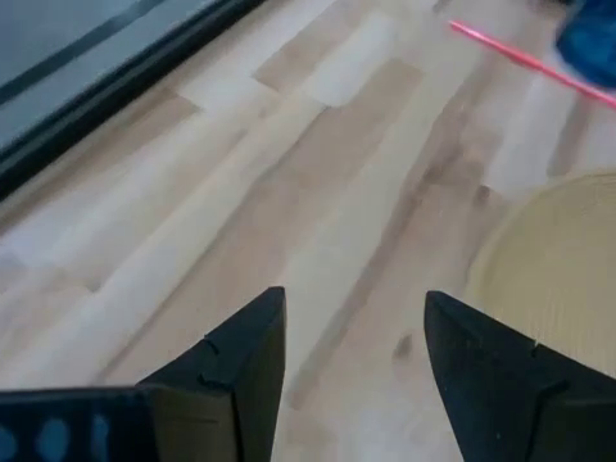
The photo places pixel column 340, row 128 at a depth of 35.0 cm.
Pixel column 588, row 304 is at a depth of 28.4 cm.
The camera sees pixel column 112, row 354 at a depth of 24.5 cm.
